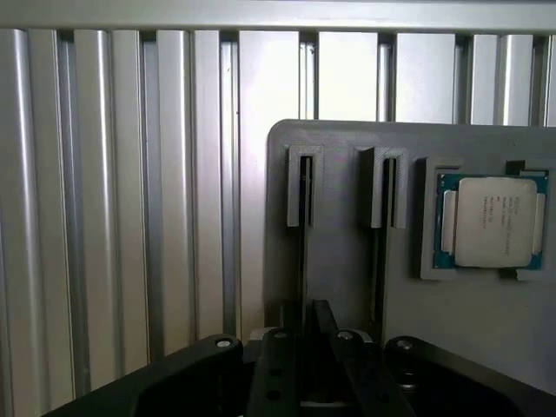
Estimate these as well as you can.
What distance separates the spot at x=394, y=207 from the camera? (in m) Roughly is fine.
0.15 m
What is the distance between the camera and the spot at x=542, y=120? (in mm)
177 mm
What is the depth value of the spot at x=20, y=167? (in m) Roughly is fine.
0.17 m
